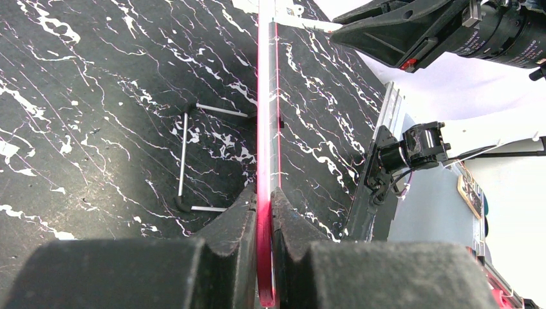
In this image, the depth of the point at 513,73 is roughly 67.7 centimetres.
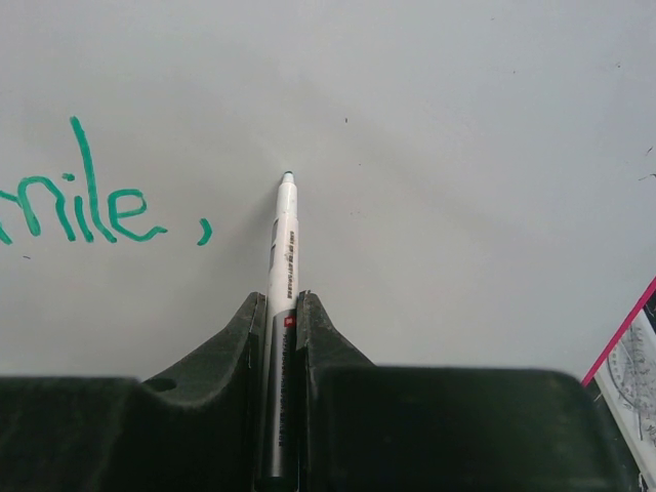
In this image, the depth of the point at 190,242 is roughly 20.0 centimetres.
